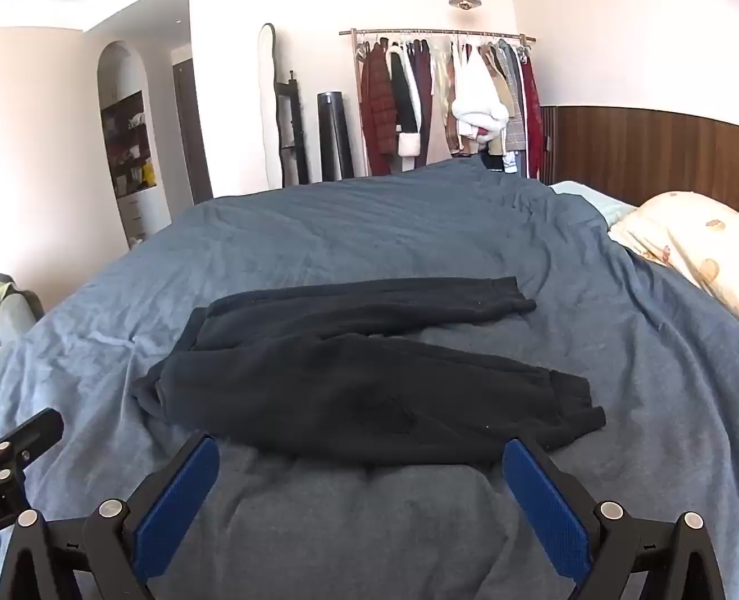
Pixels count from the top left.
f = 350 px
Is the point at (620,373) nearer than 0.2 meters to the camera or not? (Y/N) N
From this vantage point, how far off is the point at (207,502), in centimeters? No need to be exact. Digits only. 23
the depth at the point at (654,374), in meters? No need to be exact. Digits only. 0.31
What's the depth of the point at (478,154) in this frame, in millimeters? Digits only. 1661
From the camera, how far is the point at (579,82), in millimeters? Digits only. 1131
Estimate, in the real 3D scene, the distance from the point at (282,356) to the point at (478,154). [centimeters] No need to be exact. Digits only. 166
